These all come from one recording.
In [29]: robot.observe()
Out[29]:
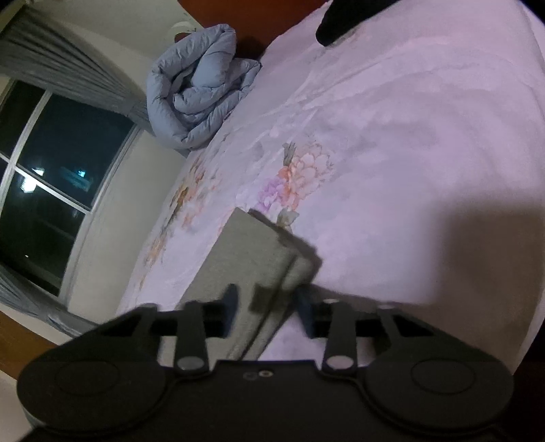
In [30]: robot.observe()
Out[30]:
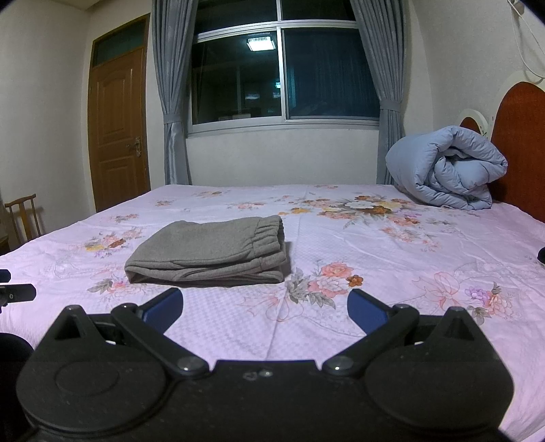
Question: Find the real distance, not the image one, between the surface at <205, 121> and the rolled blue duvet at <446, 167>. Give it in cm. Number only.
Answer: 183.5

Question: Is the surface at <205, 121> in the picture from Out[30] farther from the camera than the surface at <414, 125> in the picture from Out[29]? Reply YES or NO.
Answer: YES

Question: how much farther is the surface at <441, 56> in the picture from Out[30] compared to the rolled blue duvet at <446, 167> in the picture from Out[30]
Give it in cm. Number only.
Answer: 36.2

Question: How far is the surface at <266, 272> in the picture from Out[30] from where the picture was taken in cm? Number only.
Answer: 41.6

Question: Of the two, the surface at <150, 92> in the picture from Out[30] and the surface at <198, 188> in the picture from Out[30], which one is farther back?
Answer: surface at <150, 92> in the picture from Out[30]

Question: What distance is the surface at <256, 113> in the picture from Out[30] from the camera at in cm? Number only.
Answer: 187.3

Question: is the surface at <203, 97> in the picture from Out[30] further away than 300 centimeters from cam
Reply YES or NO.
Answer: NO

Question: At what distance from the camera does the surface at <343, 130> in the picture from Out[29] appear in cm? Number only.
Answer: 20.4

